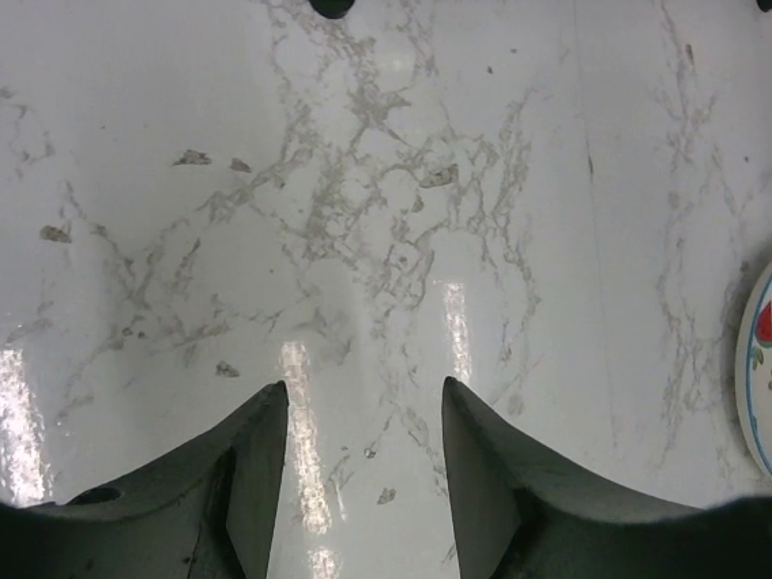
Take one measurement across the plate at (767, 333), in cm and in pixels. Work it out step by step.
True size ≈ 14.9 cm
Edges: (765, 269), (765, 470)
Size in pixels = 470 − 269 = 201 px
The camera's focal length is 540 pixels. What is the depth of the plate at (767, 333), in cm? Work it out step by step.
Distance from the camera = focal length × true size ÷ size in pixels = 540 × 14.9 ÷ 201 = 40.0 cm
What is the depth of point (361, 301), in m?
0.26
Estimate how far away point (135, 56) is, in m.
0.21
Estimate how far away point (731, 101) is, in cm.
39.5
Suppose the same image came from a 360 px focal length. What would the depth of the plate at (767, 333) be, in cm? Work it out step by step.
Distance from the camera = focal length × true size ÷ size in pixels = 360 × 14.9 ÷ 201 = 26.7 cm
